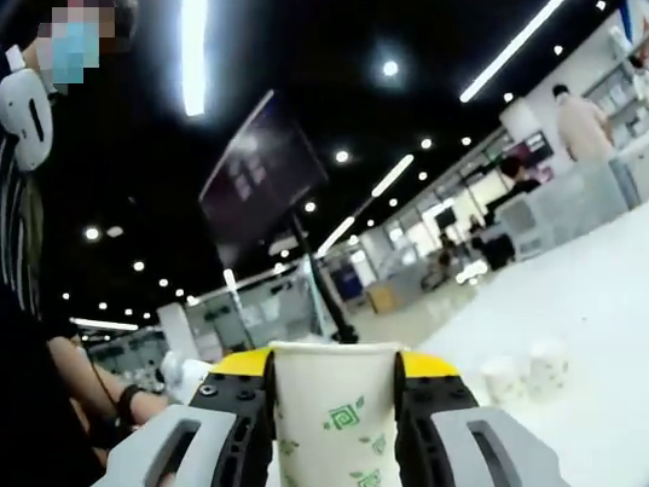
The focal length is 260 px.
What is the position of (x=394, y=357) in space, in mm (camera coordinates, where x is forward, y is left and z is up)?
(100, -30, -49)

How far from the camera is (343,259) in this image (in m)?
5.47

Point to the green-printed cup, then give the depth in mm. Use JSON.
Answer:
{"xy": [334, 429], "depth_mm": 90}

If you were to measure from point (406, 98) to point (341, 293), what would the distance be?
4038 millimetres

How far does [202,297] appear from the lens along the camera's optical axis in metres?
5.38

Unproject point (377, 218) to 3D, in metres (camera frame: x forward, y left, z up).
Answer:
(5.268, -1.111, 0.530)

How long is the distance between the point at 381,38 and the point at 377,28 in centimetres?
13.6

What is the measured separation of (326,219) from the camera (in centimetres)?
528.5

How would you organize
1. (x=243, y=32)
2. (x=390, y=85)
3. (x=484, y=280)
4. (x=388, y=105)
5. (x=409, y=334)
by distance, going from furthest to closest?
(x=484, y=280), (x=409, y=334), (x=388, y=105), (x=390, y=85), (x=243, y=32)

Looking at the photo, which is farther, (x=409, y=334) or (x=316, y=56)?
(x=409, y=334)

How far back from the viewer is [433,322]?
338.3 cm

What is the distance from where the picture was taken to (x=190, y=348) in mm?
4781

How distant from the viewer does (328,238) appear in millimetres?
5359

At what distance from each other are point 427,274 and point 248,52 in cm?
488.6

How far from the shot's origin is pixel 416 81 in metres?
2.55

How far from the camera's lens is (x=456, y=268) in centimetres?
483.3

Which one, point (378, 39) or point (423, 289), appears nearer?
point (378, 39)

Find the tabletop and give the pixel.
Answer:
[610,345]

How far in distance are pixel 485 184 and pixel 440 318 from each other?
2988 mm
